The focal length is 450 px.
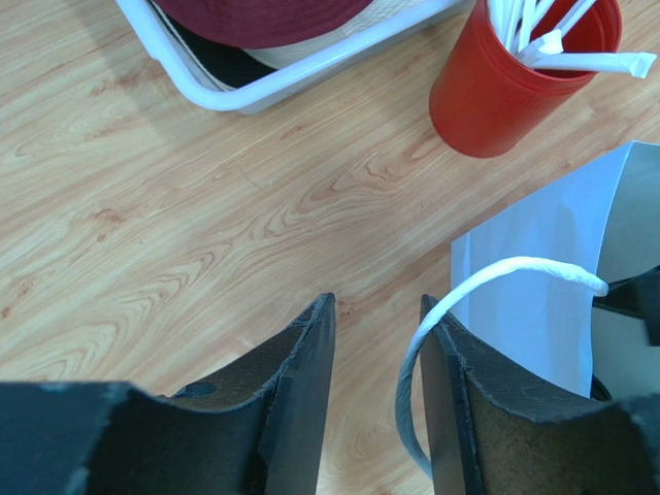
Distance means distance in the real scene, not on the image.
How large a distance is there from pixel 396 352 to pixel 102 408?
394mm

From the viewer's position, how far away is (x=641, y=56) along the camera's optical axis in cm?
25.6

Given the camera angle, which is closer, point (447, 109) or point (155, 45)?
point (155, 45)

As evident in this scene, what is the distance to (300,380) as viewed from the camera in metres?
0.09

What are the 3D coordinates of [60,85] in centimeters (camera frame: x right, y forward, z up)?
(-24.8, 44.1, 15.0)

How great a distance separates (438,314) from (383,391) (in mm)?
306

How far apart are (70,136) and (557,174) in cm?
47.4

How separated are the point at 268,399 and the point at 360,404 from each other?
0.36 meters

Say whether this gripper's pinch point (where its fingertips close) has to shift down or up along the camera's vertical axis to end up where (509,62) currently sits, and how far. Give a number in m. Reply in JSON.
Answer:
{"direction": "up", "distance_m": 0.148}

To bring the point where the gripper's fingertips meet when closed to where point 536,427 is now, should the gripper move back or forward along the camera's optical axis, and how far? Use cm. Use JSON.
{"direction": "back", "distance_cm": 10.6}

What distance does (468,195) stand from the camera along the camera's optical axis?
436 mm

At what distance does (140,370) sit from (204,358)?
0.05 m

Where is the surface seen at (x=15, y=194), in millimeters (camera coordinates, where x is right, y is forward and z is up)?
(-275, 423, 47)

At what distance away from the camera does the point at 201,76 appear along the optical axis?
0.36m

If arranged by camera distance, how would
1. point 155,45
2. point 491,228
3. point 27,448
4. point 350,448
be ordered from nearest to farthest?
point 27,448, point 491,228, point 155,45, point 350,448

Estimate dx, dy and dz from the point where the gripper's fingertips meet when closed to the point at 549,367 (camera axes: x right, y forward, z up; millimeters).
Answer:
(85, 46, -36)

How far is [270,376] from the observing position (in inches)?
3.23

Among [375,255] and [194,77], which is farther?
[375,255]

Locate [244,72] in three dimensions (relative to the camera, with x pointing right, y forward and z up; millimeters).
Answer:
(-74, 408, 156)

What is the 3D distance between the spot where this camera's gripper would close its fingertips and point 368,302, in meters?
0.27

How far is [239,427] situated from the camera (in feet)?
0.17

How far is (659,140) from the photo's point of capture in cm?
45.3

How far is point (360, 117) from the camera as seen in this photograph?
0.45m

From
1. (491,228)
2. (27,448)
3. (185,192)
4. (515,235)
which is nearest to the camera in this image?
(27,448)

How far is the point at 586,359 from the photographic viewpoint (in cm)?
16.4

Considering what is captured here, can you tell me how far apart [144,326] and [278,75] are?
0.24 meters

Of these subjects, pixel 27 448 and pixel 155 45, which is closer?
pixel 27 448
